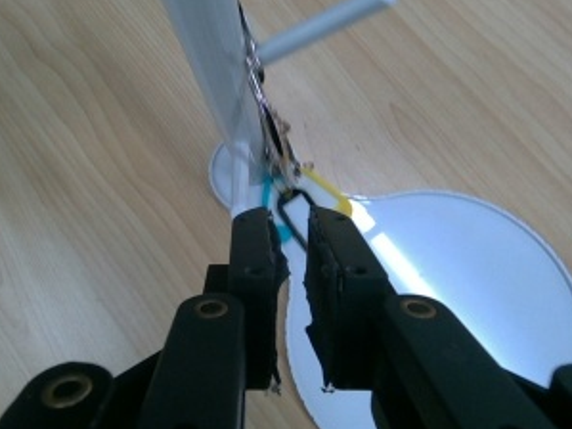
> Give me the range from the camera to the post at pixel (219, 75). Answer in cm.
14.0 centimetres.
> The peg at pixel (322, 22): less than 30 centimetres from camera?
Yes.
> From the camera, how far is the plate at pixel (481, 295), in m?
0.253 metres.
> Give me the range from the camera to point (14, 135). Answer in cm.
29.5 centimetres.
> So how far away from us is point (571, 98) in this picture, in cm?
28.4 centimetres.
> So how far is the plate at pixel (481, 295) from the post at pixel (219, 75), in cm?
20.2 centimetres.
